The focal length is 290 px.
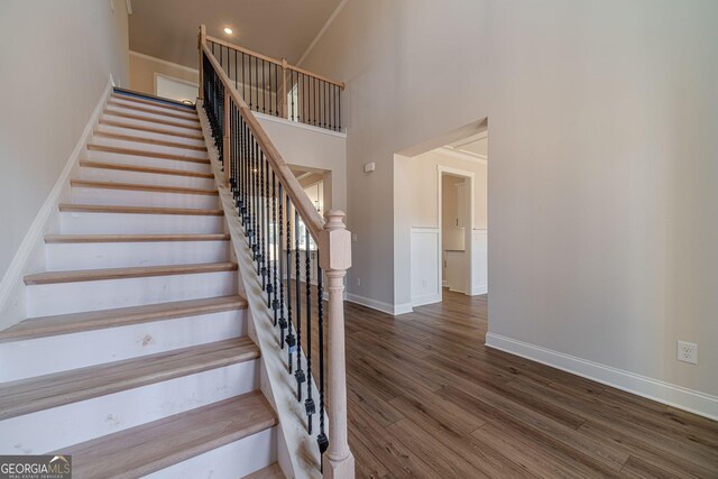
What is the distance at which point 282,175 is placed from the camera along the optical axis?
4.08 feet

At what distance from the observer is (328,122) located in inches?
200

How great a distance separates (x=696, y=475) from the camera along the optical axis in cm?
125

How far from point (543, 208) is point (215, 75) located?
331 cm

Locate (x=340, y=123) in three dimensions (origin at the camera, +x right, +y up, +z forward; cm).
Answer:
(-31, 194, 482)

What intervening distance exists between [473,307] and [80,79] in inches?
194

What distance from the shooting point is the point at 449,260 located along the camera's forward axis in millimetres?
5816

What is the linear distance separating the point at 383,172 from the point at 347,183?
34.2 inches

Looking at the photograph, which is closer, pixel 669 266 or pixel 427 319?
pixel 669 266

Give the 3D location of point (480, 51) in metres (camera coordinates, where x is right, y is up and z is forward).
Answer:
(1.16, 1.80, 2.73)

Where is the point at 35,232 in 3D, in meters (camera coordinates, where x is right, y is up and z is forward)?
(-1.55, 0.03, 1.37)

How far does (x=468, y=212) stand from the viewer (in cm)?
535

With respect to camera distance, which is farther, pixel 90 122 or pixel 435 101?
pixel 435 101

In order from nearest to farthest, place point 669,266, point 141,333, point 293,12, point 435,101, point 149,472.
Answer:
point 149,472 < point 141,333 < point 669,266 < point 435,101 < point 293,12

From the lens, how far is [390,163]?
3.82 metres

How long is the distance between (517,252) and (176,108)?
4.35 meters

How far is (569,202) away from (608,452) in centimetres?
160

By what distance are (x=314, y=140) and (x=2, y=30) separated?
3368 mm

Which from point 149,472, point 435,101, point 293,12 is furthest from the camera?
point 293,12

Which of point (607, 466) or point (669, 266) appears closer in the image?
point (607, 466)

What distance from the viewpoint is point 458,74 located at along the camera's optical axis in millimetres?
2930

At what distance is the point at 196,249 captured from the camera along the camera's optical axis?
178 centimetres

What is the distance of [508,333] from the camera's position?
101 inches
